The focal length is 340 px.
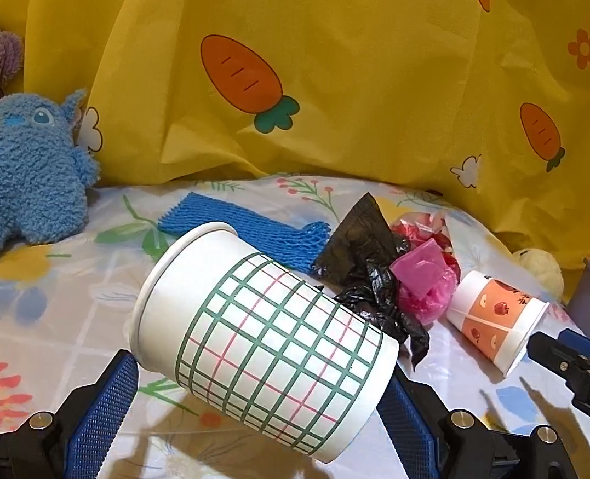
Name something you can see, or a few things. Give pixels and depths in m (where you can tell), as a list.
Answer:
- blue foam net (251, 233)
- yellow carrot curtain (311, 55): 0.396 m
- blue plush (15, 181): 0.234 m

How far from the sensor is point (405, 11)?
0.32m

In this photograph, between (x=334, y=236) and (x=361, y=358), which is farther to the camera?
(x=334, y=236)

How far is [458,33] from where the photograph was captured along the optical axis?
0.32m

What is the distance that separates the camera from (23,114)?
0.837ft

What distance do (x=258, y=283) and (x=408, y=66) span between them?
1.268 feet

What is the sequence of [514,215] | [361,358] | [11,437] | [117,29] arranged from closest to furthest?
[11,437] < [361,358] < [117,29] < [514,215]

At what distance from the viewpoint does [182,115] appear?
1.213 feet

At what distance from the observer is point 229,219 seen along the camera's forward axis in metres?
0.34

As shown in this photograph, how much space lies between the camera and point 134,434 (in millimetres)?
144

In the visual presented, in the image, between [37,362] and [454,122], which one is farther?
[454,122]

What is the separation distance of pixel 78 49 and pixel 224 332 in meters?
0.41

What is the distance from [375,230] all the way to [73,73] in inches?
15.37

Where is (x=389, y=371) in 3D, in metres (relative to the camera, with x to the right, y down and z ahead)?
(0.030, 0.039, 0.094)

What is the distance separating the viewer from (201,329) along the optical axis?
3.57 inches

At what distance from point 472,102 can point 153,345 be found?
46.0cm

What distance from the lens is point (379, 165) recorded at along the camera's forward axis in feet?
1.55

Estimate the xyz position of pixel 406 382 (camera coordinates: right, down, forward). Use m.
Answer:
(0.036, 0.044, 0.094)
